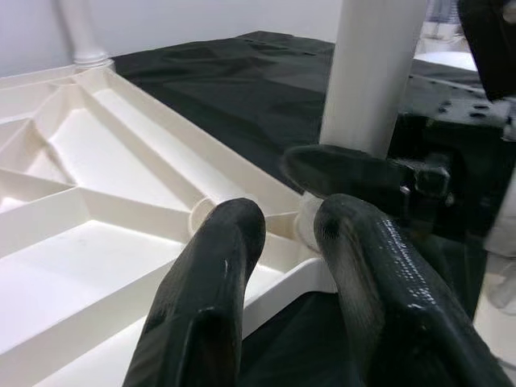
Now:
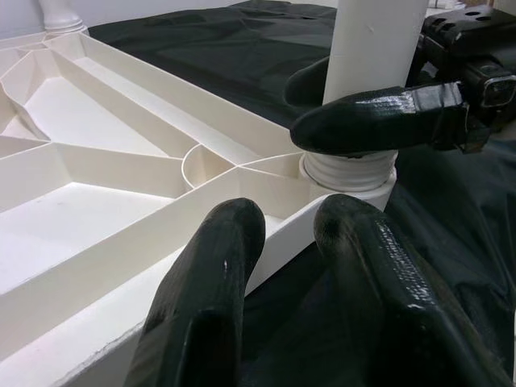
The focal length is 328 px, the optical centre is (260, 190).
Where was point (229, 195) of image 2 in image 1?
hidden
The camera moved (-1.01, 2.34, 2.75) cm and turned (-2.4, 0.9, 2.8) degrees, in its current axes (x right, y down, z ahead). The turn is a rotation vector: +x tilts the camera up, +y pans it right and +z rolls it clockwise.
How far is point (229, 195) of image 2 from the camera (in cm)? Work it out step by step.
Match in image 1: hidden, so can't triangulate
Depth ~ 17.1 cm
